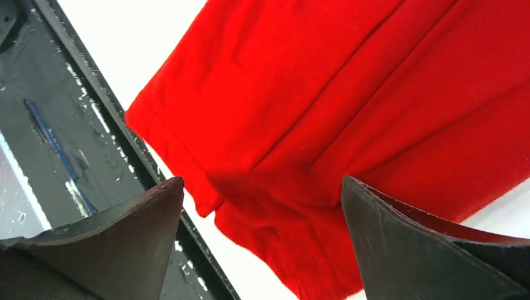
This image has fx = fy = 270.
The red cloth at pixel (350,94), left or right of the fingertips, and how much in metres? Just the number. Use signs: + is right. 0.052
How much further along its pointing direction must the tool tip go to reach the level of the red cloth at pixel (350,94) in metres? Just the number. 0.044
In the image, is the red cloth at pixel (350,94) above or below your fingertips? above
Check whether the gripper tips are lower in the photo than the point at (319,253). no
